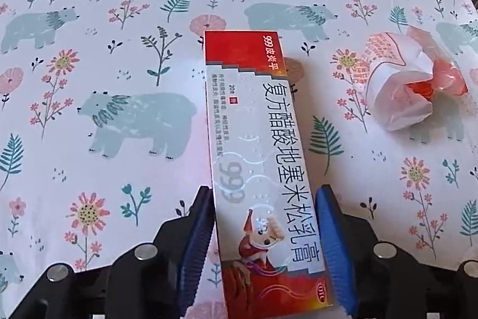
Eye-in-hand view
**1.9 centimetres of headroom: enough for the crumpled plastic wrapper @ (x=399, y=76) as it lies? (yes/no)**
No.

